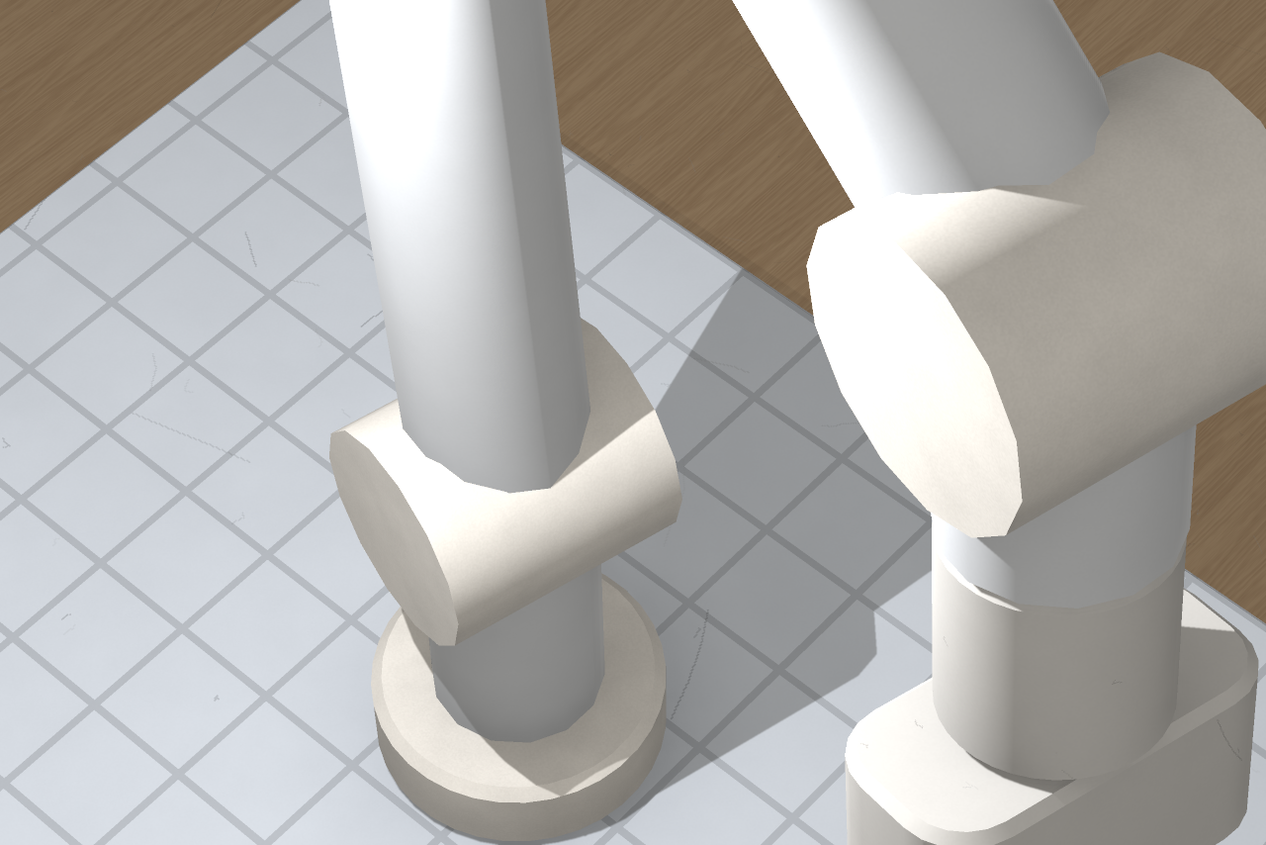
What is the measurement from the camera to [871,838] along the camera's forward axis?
89.8 centimetres

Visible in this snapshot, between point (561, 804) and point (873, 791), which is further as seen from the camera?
point (561, 804)

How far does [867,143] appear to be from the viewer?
79.6cm

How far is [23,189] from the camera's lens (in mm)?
2417

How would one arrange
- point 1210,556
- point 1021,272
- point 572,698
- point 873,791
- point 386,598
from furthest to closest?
point 1210,556, point 386,598, point 572,698, point 873,791, point 1021,272

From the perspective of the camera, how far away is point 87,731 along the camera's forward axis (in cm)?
131.3

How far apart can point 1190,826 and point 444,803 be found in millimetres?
408

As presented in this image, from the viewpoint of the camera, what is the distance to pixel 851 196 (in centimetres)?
81.6

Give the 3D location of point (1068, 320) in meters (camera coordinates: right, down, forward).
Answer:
(0.094, -0.022, 0.774)

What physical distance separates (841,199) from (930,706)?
1.515 meters

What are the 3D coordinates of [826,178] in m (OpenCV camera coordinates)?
(0.131, -0.165, 2.414)

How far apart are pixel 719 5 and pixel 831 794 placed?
1290 mm

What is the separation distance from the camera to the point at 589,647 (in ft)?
4.085

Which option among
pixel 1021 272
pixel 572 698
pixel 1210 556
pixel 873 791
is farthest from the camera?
pixel 1210 556

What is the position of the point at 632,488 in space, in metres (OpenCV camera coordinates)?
(0.000, 0.022, 1.169)

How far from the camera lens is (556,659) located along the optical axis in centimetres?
123.2

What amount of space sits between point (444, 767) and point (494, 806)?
0.022 meters

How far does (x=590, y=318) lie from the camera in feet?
4.678

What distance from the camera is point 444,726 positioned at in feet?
4.173

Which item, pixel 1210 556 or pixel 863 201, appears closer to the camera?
pixel 863 201

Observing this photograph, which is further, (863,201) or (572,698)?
(572,698)

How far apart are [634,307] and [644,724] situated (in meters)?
0.219

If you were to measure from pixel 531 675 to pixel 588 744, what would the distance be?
0.047m
